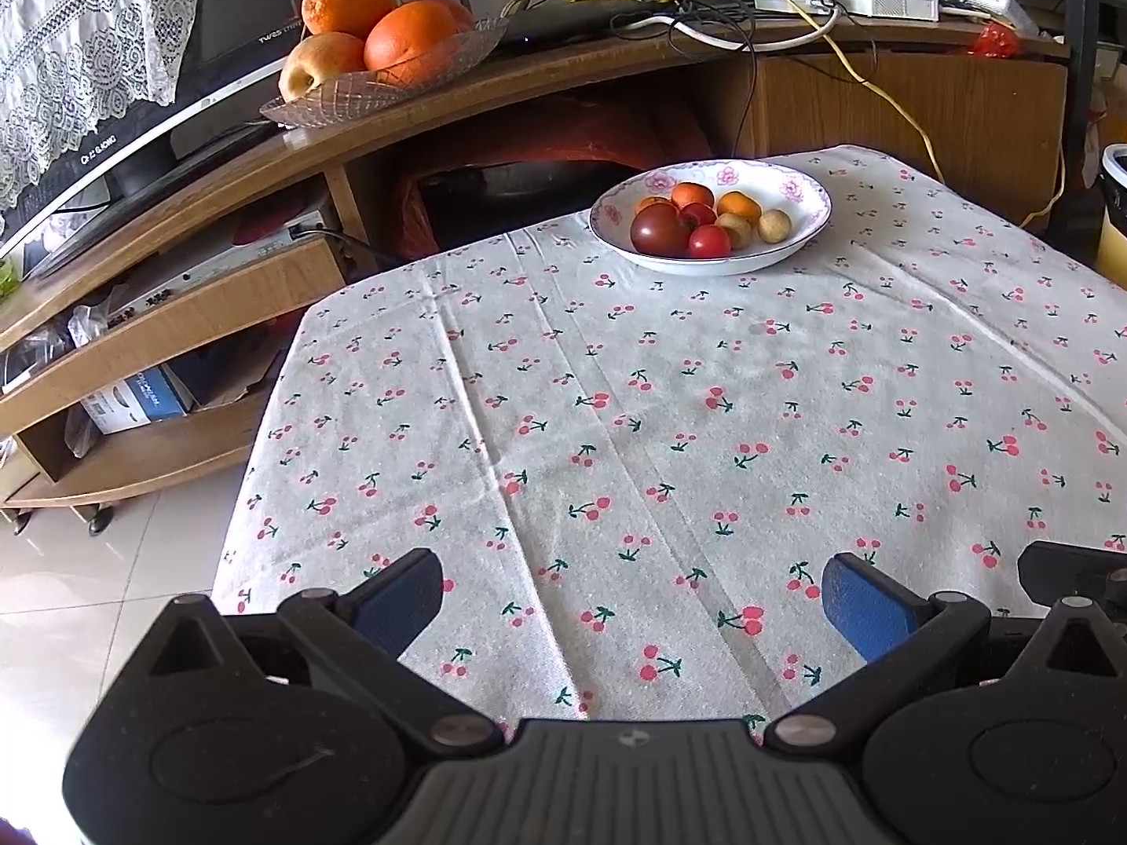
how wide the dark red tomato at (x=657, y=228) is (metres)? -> approx. 0.040 metres
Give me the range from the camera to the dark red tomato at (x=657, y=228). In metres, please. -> approx. 0.383 metres
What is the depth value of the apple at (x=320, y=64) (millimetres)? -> approx. 367 millimetres
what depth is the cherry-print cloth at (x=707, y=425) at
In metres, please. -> approx. 0.293 metres
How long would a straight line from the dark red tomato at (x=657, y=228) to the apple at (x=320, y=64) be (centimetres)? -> approx. 32.0 centimetres
